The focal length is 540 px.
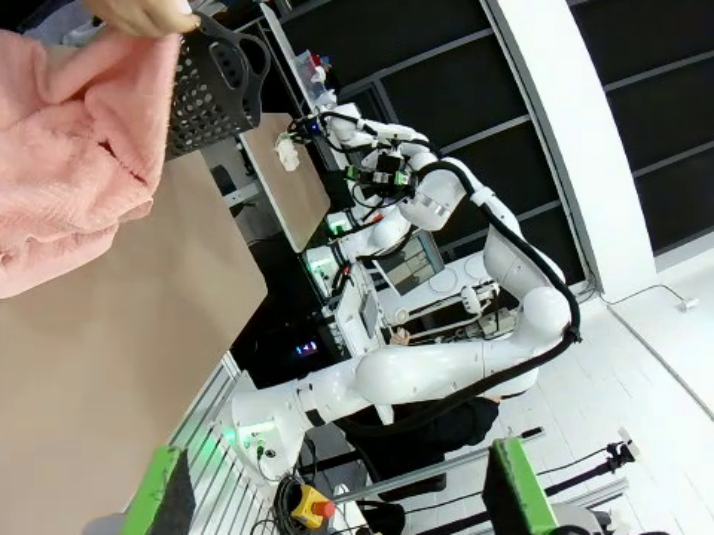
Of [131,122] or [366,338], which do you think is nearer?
[131,122]

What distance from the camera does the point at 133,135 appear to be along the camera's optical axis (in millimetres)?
615

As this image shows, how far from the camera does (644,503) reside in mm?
2392

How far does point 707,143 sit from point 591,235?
1500 mm

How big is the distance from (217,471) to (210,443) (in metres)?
0.059

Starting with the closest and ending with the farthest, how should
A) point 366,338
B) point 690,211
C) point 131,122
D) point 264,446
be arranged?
point 131,122
point 264,446
point 366,338
point 690,211

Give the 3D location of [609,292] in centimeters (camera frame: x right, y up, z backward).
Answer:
(232.9, -19.8, -461.8)

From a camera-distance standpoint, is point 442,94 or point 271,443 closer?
point 271,443

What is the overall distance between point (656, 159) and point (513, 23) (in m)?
1.759

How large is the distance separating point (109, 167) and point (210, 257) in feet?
1.256

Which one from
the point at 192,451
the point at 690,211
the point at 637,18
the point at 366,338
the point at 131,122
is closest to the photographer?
the point at 131,122

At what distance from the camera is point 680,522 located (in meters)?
2.136

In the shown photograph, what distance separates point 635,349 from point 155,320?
12.635 ft

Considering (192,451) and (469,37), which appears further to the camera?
(469,37)

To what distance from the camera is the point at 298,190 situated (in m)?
2.426

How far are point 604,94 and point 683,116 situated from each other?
84.0cm

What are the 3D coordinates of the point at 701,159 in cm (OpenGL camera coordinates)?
(319.3, 105.1, -425.1)

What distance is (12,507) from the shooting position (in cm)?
36.5

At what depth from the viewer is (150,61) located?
0.556 meters

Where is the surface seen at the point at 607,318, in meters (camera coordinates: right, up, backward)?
(2.160, -0.414, -4.298)

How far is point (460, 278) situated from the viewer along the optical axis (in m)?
3.180

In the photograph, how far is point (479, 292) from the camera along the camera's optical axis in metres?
3.109

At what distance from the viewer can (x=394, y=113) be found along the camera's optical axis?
14.985 feet
